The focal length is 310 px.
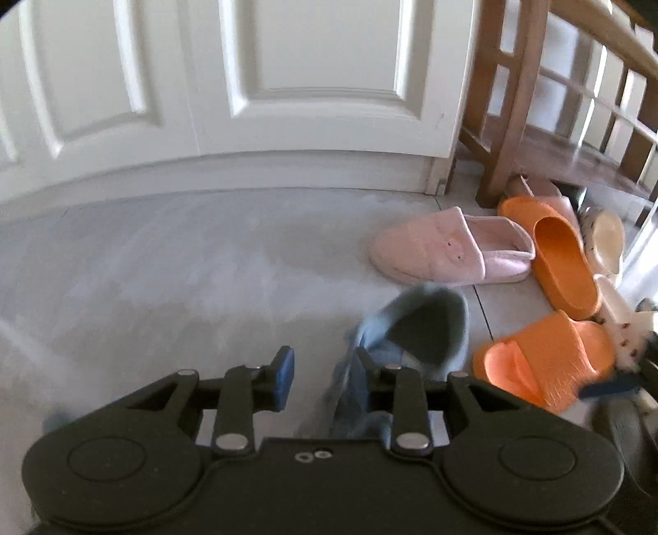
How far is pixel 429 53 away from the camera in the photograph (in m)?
0.319

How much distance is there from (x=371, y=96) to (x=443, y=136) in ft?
0.437

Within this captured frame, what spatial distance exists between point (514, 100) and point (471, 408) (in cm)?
48.7

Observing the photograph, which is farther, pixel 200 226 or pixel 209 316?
pixel 200 226

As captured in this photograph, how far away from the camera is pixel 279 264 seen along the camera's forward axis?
1.345 ft

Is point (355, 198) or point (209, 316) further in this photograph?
point (355, 198)

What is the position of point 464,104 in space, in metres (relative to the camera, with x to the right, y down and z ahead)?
(0.217, -0.277, 0.387)

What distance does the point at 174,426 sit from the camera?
0.203 ft

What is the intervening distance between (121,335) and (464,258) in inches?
17.75

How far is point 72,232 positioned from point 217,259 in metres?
0.379

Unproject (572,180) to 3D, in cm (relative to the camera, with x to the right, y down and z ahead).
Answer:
(51.7, -21.0, 46.0)

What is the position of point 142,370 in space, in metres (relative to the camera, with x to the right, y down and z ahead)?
(-0.213, 0.104, 0.300)

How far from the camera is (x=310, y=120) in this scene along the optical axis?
0.405m

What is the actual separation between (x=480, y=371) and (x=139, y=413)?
30.6 centimetres

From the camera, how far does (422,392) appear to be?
8.3cm

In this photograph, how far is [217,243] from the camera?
0.437 metres

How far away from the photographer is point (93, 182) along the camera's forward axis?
1.498 feet

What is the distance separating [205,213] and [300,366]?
316 millimetres

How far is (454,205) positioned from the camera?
51.4 cm

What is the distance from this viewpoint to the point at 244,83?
13.99 inches
